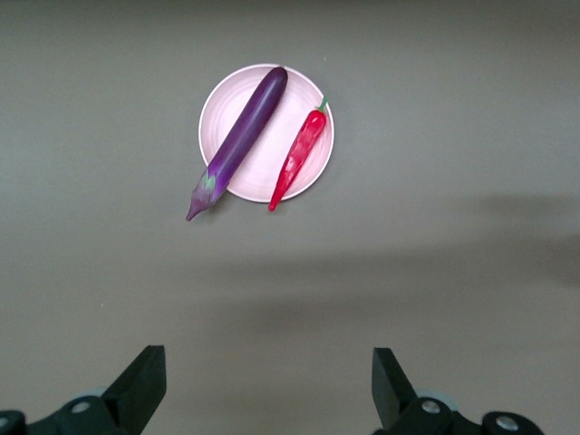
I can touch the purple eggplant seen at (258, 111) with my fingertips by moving one inch left, seven inches up and thirteen inches forward.
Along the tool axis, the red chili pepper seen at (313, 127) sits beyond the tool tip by fourteen inches.
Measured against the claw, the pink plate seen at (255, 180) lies left.
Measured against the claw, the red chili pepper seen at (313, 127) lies right.
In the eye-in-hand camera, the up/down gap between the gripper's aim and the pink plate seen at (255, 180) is four inches up.
